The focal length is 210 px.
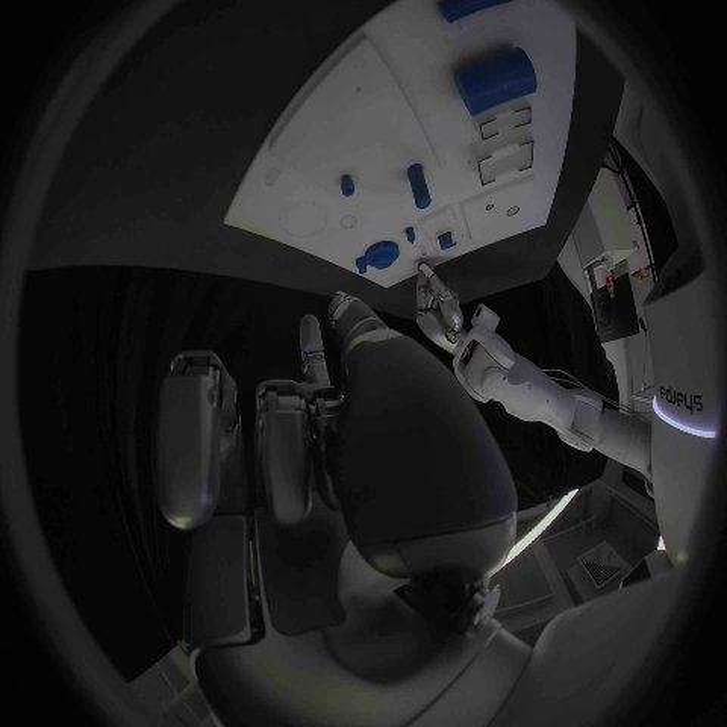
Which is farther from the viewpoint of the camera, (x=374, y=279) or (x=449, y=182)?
(x=374, y=279)

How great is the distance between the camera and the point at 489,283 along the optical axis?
1.844 feet

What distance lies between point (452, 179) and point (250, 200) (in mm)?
240

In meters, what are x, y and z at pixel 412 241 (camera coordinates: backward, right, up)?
(-0.293, 0.085, 0.153)

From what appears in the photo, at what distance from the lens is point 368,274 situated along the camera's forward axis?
1.392 ft

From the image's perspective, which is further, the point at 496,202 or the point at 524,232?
the point at 524,232

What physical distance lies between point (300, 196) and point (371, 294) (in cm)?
35.9

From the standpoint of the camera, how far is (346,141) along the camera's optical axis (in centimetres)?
13.5

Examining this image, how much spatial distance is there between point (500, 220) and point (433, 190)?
0.490 feet

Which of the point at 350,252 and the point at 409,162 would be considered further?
the point at 350,252

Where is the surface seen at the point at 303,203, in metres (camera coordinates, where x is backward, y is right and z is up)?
(-0.210, -0.066, 0.153)

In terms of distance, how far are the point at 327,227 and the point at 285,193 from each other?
0.273ft

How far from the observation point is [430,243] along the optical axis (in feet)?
1.08

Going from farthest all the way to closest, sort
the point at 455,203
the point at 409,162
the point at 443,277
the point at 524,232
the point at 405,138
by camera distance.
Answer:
the point at 443,277 → the point at 524,232 → the point at 455,203 → the point at 409,162 → the point at 405,138

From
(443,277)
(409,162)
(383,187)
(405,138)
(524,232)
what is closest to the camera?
(405,138)

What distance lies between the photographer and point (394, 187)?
0.19 metres

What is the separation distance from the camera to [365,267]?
356 mm

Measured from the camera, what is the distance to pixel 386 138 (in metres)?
0.14

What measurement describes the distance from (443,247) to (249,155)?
30.3cm

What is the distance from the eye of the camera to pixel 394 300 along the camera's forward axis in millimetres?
624

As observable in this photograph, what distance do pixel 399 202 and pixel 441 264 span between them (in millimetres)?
245

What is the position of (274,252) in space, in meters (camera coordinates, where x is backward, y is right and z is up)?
(-0.291, -0.135, 0.141)

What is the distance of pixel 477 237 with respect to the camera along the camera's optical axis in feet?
1.01
